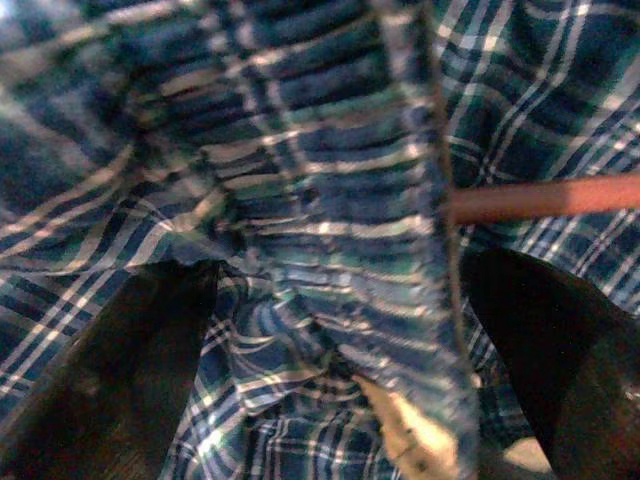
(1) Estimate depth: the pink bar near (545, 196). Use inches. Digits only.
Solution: 3.4
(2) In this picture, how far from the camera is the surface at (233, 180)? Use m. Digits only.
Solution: 0.070
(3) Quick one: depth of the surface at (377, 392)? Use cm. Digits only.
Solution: 8.9
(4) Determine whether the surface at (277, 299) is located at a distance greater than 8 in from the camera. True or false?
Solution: False.
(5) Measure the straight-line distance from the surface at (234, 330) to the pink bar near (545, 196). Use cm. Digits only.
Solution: 7.7
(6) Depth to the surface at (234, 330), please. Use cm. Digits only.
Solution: 9.8
